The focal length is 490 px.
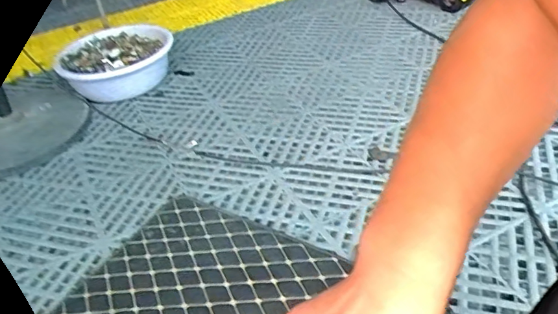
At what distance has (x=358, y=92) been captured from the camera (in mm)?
1446

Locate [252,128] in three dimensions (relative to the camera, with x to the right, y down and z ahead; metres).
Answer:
(-0.071, -0.078, 1.337)

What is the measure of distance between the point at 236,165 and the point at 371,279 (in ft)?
3.08

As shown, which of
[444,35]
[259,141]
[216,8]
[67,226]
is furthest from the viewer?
[216,8]

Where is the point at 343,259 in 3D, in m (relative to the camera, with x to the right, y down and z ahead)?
(0.121, 0.191, 0.924)

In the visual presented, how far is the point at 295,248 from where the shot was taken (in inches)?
37.73

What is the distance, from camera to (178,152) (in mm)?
1286

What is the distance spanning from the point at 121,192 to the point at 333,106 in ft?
2.02

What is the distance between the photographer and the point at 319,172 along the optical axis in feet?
3.78

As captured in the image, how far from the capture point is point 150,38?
1716 mm

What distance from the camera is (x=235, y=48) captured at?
1815mm

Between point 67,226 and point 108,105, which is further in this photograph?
point 108,105

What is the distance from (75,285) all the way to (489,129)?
0.88 meters

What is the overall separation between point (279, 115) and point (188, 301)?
2.139ft

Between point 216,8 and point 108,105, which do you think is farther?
point 216,8

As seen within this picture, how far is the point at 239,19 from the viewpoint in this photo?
6.942 ft

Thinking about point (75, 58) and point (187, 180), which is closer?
point (187, 180)

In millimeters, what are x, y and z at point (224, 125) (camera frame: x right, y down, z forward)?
(-150, -87, 1369)

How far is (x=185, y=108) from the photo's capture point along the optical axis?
4.885 ft

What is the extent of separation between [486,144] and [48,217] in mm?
1065

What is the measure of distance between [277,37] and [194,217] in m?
1.00

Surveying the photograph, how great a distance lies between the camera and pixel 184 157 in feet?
4.16

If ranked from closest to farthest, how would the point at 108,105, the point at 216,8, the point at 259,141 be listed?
the point at 259,141
the point at 108,105
the point at 216,8
